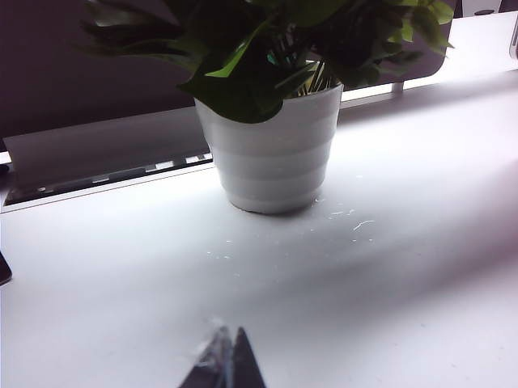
Right now, the pot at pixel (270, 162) is 26 cm from the gripper tips.
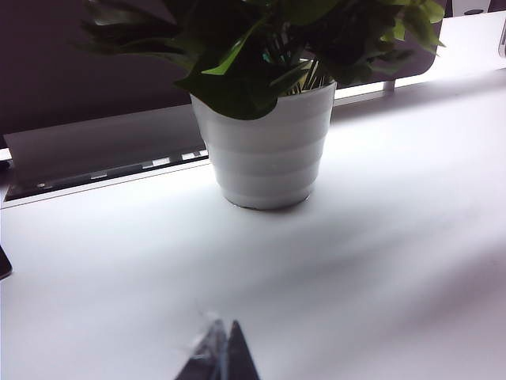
Right now, the pot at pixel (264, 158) is 26 cm from the gripper tips.
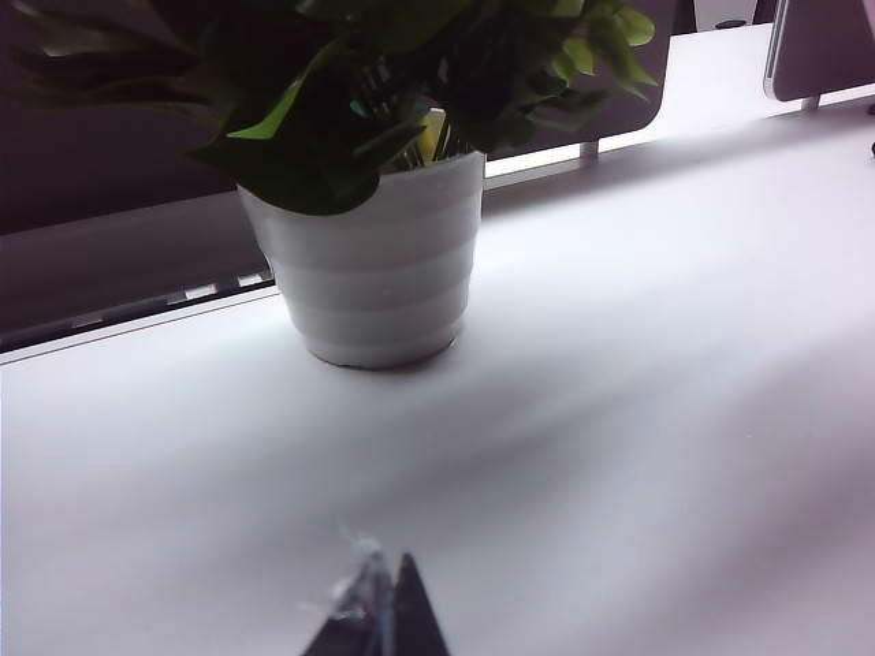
Right now, the pot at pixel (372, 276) is 26 cm from the gripper tips.
